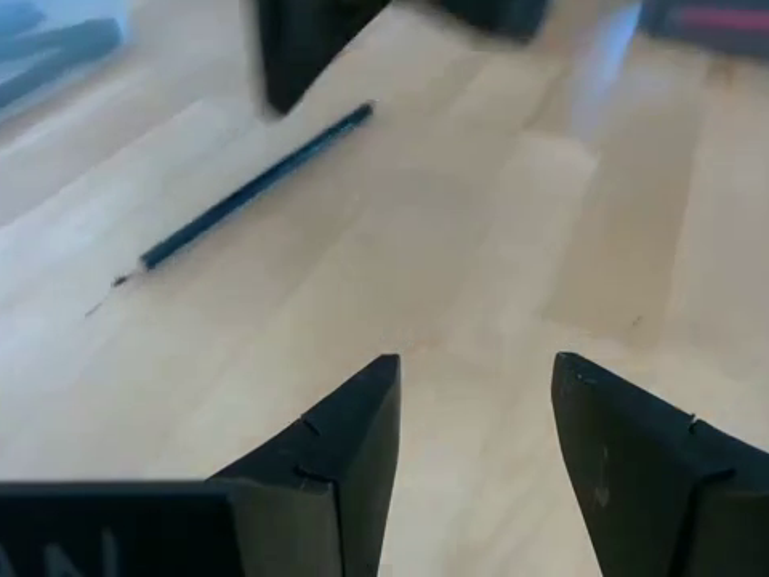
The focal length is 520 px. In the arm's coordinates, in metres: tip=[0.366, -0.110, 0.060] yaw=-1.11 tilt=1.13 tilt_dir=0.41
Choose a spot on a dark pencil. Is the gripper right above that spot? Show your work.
Dark pencil: at (351, 121)
Going straight down, the gripper lands at: (435, 511)
Offset right in the picture ≈ -0.046 m
Offset up in the picture ≈ 0.218 m
Picture right, in the arm's axes = (cos(yaw), sin(yaw)) = (cos(-1.11), sin(-1.11)) = (0.445, -0.896)
Picture up, in the arm's axes = (-sin(yaw), cos(yaw)) = (0.896, 0.445)
Move = offset right × picture right + offset up × picture up = -0.046 × (0.445, -0.896) + 0.218 × (0.896, 0.445) = (0.175, 0.138) m
New position = tip + move = (0.366, -0.110) + (0.175, 0.138) = (0.541, 0.028) m
Length of the move = √(0.175² + 0.138²) = 0.223 m
Lined up (within 0.02 m)? 0.223 ≥ 0.02, so no
